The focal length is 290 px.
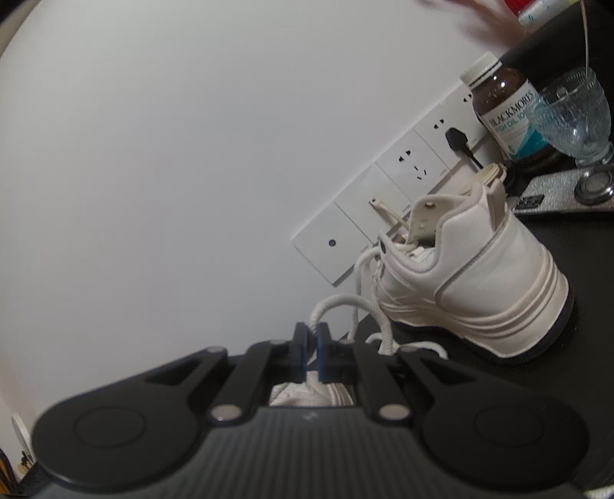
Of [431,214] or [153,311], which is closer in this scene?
[431,214]

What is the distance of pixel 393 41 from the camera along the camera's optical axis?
14.93 inches

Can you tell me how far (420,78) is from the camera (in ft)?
1.275

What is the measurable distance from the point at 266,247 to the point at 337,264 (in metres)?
0.114

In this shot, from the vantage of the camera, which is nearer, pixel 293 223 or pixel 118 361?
pixel 293 223

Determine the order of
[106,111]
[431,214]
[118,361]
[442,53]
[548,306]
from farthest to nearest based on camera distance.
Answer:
[118,361] → [106,111] → [442,53] → [431,214] → [548,306]

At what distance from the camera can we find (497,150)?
393 mm

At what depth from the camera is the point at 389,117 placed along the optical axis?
40.4 cm

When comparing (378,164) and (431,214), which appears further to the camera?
(378,164)

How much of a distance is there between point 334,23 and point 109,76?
48.5 cm

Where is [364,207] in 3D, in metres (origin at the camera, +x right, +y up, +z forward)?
(0.084, 0.081, 0.424)

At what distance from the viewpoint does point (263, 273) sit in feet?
1.479

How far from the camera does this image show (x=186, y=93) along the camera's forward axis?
16.25 inches

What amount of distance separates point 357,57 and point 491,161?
0.961 ft

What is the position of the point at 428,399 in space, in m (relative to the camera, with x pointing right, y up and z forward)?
(0.030, -0.035, 0.060)

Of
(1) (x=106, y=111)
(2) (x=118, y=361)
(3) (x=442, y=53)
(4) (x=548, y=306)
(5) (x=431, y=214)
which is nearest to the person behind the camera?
(4) (x=548, y=306)

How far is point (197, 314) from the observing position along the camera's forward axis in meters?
0.466

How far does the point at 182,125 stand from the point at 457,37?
551mm

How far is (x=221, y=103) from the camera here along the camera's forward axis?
415mm

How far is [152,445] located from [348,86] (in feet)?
1.617

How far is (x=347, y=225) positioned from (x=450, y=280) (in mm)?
280

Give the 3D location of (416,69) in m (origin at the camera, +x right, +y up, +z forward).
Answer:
(0.186, 0.332, 0.386)

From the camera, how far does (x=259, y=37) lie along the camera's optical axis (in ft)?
1.285
